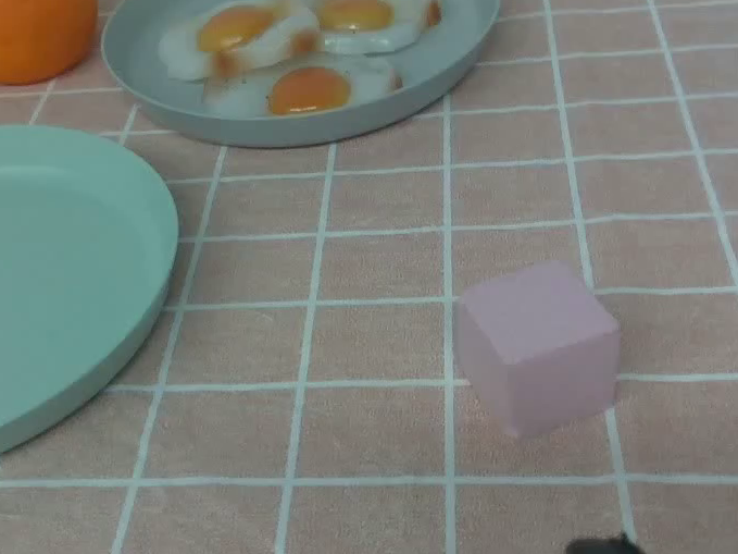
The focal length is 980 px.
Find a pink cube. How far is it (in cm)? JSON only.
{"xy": [538, 345], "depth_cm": 27.2}
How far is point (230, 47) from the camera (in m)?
0.463
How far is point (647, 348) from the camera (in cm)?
31.2
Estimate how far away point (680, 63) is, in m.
0.427
